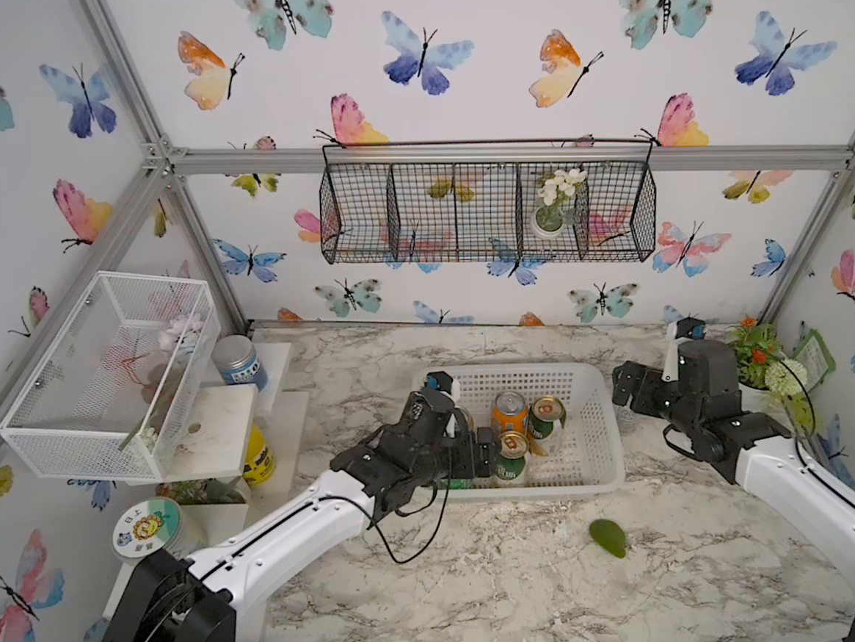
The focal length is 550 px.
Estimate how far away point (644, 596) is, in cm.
86.2
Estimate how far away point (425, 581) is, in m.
0.878
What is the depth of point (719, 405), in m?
0.659
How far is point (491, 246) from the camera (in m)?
1.112
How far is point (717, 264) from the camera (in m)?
1.139
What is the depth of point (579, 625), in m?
0.838
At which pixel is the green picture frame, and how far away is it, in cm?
(815, 352), 110.4 cm
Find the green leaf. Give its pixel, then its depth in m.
(611, 538), 0.911 m
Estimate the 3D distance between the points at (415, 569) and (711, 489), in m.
0.534
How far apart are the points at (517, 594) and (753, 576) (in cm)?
37.9
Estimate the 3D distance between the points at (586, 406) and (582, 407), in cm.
0.9
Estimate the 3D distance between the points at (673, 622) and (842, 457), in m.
0.481
